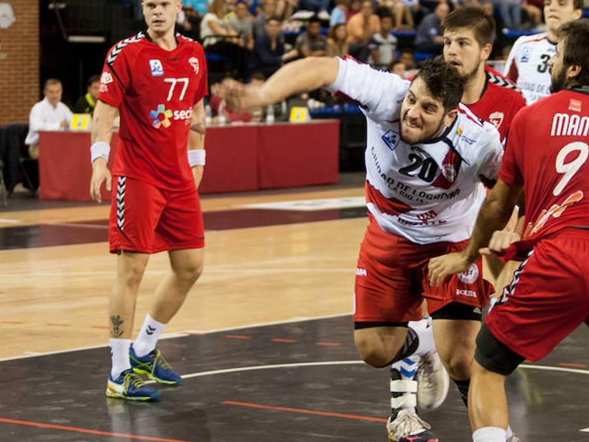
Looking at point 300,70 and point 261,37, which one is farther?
point 261,37

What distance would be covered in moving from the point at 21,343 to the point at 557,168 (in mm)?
5235

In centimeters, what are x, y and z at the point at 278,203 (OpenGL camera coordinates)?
(-21, 22, -1947)

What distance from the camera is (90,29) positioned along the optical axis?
2330 cm

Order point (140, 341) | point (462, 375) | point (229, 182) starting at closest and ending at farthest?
point (462, 375)
point (140, 341)
point (229, 182)

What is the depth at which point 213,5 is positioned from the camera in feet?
77.2

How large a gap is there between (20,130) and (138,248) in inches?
488

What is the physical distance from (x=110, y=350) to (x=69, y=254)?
19.8ft

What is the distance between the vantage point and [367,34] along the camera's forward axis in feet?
80.4

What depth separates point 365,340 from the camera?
7.10 m

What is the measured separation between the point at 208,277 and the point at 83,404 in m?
5.04

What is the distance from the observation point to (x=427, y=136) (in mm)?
6453

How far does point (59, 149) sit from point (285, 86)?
47.0 ft

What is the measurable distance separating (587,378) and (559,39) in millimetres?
3276

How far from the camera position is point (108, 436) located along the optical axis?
24.0ft

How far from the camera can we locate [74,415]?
7836 mm

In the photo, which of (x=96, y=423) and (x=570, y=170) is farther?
(x=96, y=423)

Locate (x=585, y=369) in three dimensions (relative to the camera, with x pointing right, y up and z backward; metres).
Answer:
(1.73, -0.88, -8.92)

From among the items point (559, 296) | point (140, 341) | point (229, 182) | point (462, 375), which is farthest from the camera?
point (229, 182)

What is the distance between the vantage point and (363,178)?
23.6 m

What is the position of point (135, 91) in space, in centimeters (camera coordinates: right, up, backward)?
(-88, 72, -837)

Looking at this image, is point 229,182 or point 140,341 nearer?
point 140,341

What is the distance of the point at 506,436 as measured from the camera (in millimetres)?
6097
